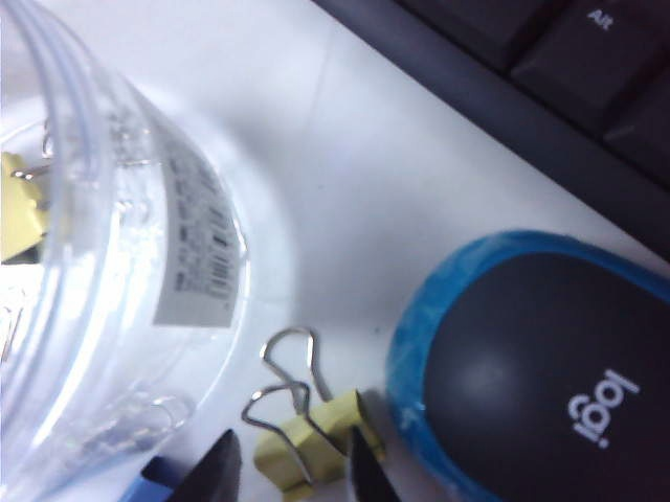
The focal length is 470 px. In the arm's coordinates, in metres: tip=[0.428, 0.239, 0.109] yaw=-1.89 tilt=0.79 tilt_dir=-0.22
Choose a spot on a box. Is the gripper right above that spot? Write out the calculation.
Box: at (95, 263)
Spot straight below the gripper: (307, 426)
Offset right in the picture ≈ -0.022 m
Offset up in the picture ≈ 0.026 m
Picture right, in the arm's axes = (cos(yaw), sin(yaw)) = (cos(-1.89), sin(-1.89)) = (-0.314, -0.949)
Picture up, in the arm's axes = (-sin(yaw), cos(yaw)) = (0.949, -0.314)
Move = offset right × picture right + offset up × picture up = -0.022 × (-0.314, -0.949) + 0.026 × (0.949, -0.314) = (0.032, 0.013) m
Target = tip + move = (0.428, 0.239) + (0.032, 0.013) = (0.460, 0.252) m
Length of the move = √(0.032² + 0.013²) = 0.035 m
Lined up (within 0.02 m)? 0.035 ≥ 0.02, so no
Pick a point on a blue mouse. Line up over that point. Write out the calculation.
Blue mouse: at (534, 366)
Spot straight below the gripper: (307, 426)
Offset right in the picture ≈ 0.043 m
Offset up in the picture ≈ 0.014 m
Picture right, in the arm's axes = (cos(yaw), sin(yaw)) = (cos(-1.89), sin(-1.89)) = (-0.314, -0.949)
Picture up, in the arm's axes = (-sin(yaw), cos(yaw)) = (0.949, -0.314)
Move = offset right × picture right + offset up × picture up = 0.043 × (-0.314, -0.949) + 0.014 × (0.949, -0.314) = (0.000, -0.045) m
Target = tip + move = (0.428, 0.239) + (0.000, -0.045) = (0.428, 0.194) m
Length of the move = √(0.000² + (-0.045)²) = 0.045 m
Lined up before moving (within 0.02 m)? 0.045 ≥ 0.02, so no
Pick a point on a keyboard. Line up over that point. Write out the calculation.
Keyboard: at (544, 63)
Spot straight below the gripper: (307, 426)
Offset right in the picture ≈ 0.051 m
Offset up in the picture ≈ 0.077 m
Picture right, in the arm's axes = (cos(yaw), sin(yaw)) = (cos(-1.89), sin(-1.89)) = (-0.314, -0.949)
Picture up, in the arm's axes = (-sin(yaw), cos(yaw)) = (0.949, -0.314)
Move = offset right × picture right + offset up × picture up = 0.051 × (-0.314, -0.949) + 0.077 × (0.949, -0.314) = (0.057, -0.073) m
Target = tip + move = (0.428, 0.239) + (0.057, -0.073) = (0.485, 0.166) m
Length of the move = √(0.057² + (-0.073)²) = 0.093 m
Lined up before moving (within 0.02 m)? 0.093 ≥ 0.02, so no
